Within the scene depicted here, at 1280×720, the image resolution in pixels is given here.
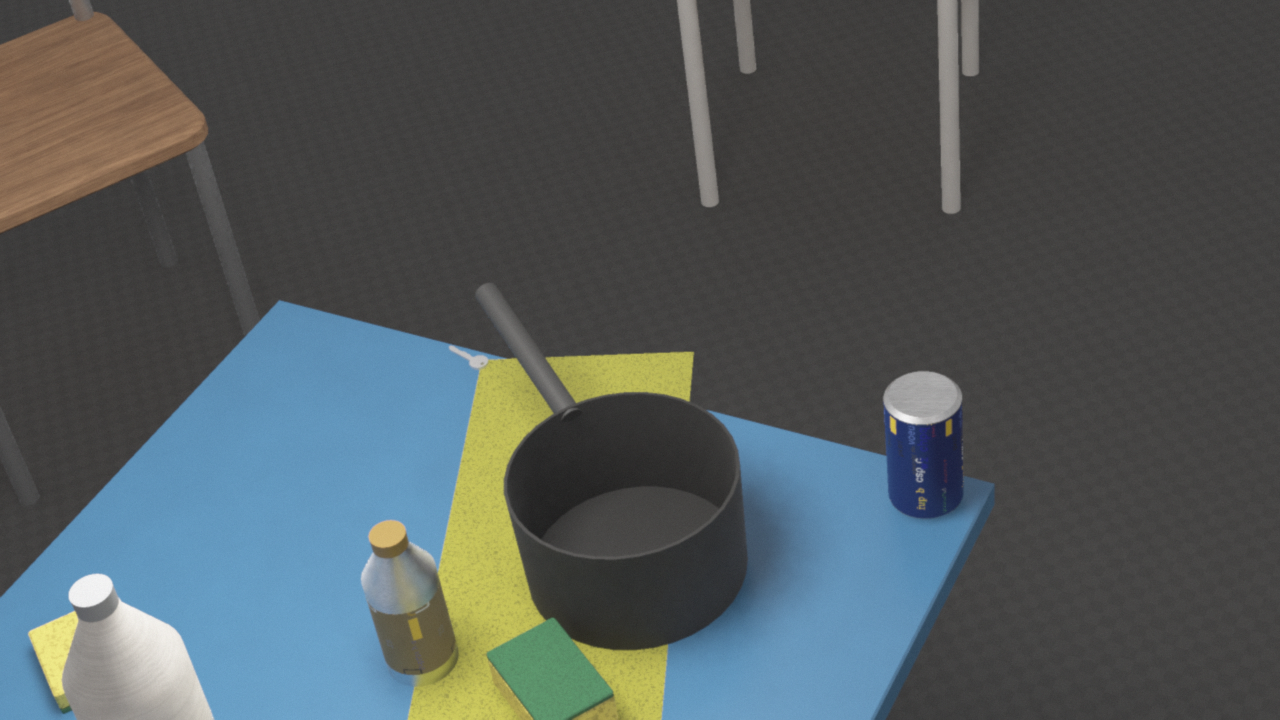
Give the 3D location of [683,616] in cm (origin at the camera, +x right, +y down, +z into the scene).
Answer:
(3.6, 21.3, 166.7)

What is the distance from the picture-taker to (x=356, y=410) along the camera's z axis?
195.5 cm

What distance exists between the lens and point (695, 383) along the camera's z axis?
2860 millimetres

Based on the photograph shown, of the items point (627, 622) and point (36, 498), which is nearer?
point (627, 622)

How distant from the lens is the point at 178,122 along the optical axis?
2.684 meters

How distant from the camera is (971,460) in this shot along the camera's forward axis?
267.9 centimetres

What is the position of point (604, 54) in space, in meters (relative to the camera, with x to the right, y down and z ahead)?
(-0.063, -0.541, 3.548)

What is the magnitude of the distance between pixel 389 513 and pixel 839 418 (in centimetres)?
106.0

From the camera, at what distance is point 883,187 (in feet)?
10.360

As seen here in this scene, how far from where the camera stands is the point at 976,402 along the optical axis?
2763mm

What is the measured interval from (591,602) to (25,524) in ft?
4.644

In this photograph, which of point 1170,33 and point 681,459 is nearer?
point 681,459

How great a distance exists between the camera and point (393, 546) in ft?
5.227

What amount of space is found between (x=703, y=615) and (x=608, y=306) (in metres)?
1.369

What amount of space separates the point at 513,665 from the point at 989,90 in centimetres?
195.1

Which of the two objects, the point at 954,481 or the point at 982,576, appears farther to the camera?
the point at 982,576

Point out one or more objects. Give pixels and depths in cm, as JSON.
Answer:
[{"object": "key", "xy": [474, 361], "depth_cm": 198.5}, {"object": "can", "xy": [924, 444], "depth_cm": 169.2}]

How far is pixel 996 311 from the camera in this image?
290.2cm
